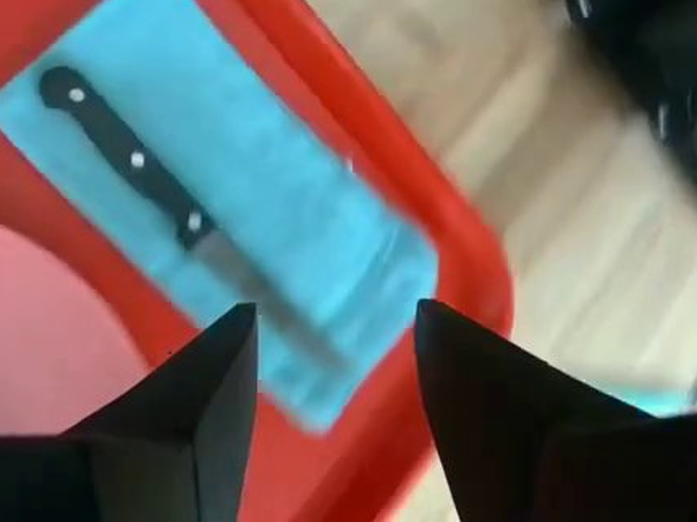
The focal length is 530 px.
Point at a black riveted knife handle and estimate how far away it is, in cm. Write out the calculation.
Location: (71, 96)
Opposite edges: (46, 71), (204, 235)
Apparent span = √((204 - 46)² + (235 - 71)²) = 228 px
Real span ≈ 10.7 cm
Distance = focal length × real span / apparent span = 530 × 10.7 / 228 = 24.9 cm
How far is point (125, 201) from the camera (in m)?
0.256
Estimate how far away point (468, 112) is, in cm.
33.9
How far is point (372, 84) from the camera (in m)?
0.289
